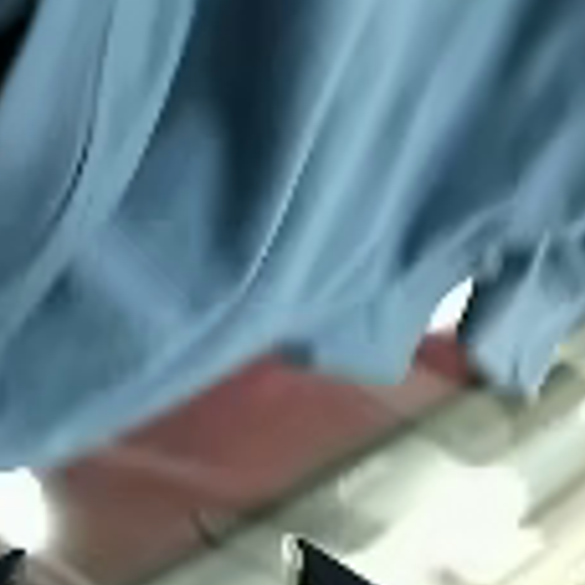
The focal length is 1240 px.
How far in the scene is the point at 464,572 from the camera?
0.552 meters

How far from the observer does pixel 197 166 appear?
0.280 m

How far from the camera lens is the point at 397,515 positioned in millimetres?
493

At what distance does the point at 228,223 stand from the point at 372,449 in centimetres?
20.0

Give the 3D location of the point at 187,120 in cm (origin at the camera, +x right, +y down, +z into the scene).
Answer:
(-2.3, -3.8, 27.6)

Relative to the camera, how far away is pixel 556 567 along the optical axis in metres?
0.604

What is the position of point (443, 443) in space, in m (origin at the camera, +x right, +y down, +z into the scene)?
(0.061, 0.061, 0.504)

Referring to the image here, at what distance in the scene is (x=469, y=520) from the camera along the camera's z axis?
1.773 ft

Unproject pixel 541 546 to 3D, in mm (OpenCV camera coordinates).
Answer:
(119, 122, 601)

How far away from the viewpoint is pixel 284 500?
432 mm

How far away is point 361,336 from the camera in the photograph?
0.389 m

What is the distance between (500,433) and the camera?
537mm

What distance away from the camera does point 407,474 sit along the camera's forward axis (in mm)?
490
